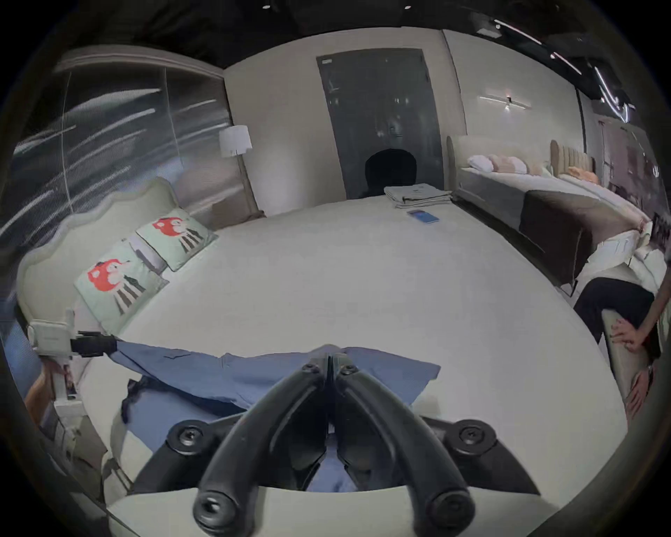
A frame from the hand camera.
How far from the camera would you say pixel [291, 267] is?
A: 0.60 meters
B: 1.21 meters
A
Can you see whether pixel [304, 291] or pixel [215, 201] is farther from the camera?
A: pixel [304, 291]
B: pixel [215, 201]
B
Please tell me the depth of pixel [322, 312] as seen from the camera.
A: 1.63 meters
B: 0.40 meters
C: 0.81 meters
B
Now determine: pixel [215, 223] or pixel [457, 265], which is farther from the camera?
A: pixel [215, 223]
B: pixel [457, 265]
A
